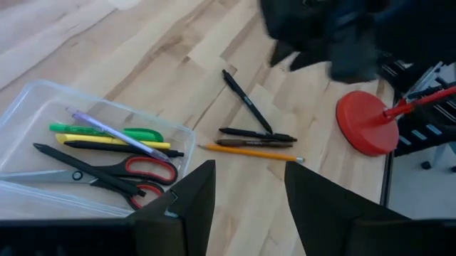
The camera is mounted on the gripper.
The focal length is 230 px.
the yellow pen at x=64, y=137 left/right of gripper: Left
the green pen at x=140, y=134 horizontal offset from tool tip: Left by 13.4 centimeters
remaining fingertip advance to the orange pencil: 23.6 centimeters
jaw tips to the green pen at x=140, y=134 forward along the gripper's pointing direction: 19.8 centimeters
lateral correction for the orange pencil: Left by 0.6 centimeters
distance camera to the yellow pen at x=64, y=137: 28.2 centimeters
